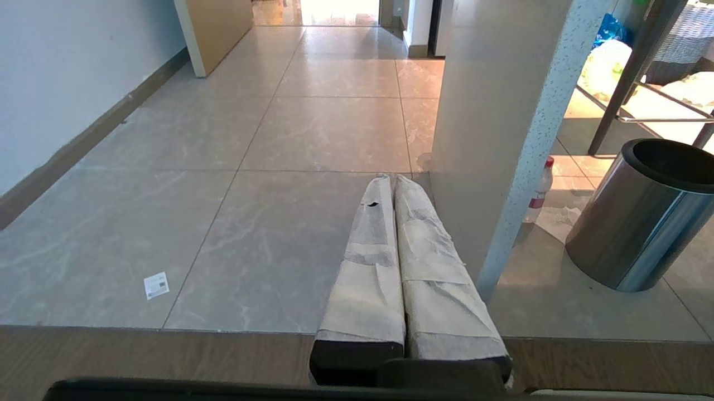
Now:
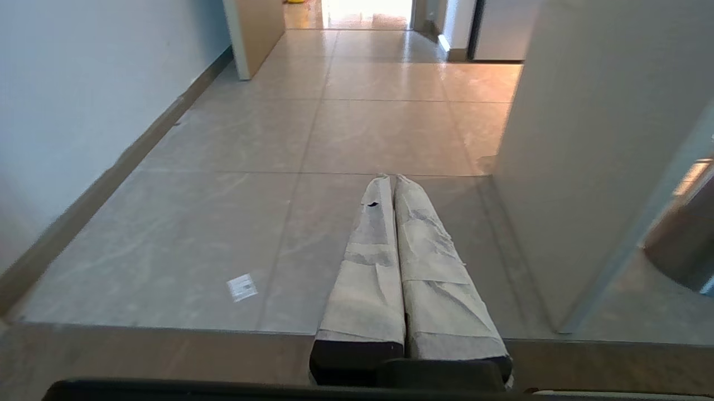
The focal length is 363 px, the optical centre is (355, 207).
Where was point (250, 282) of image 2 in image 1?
[165, 279]
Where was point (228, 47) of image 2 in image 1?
[185, 43]
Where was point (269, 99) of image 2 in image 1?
[221, 97]
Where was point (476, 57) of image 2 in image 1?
[436, 53]
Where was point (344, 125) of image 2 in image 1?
[292, 122]
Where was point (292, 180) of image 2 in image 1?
[228, 178]
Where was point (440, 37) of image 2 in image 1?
[405, 33]
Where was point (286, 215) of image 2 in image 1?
[215, 213]
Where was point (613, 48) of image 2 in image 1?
[490, 44]
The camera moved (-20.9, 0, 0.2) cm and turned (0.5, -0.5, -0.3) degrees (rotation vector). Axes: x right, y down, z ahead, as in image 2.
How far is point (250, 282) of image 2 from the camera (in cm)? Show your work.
Same point in image 1: (165, 279)
Lens distortion: small
With the camera's turn undone = (165, 279) rotated by (-0.5, 0.5, 0.3) degrees = (168, 281)
Disparity in x = 168 - 250 = -82 px
Pixels from centre = 168 - 355 = -187 px
Depth = (focal length * move right - pixels from centre * move ahead) / disparity = (363 * (-20.9) - (-187) * 0.2) / (-82) = (-7586.7 - (-37.4)) / (-82) = -7549.3 / (-82) = 92.1 cm
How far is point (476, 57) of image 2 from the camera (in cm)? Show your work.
Same point in image 1: (436, 53)
Lens distortion: small
With the camera's turn undone = (436, 53) rotated by (-0.5, 0.5, 0.3) degrees = (440, 57)
Disparity in x = 440 - 476 = -36 px
Pixels from centre = 440 - 355 = 85 px
Depth = (focal length * move right - pixels from centre * move ahead) / disparity = (363 * (-20.9) - 85 * 0.2) / (-36) = (-7586.7 - 17) / (-36) = -7603.7 / (-36) = 211.2 cm
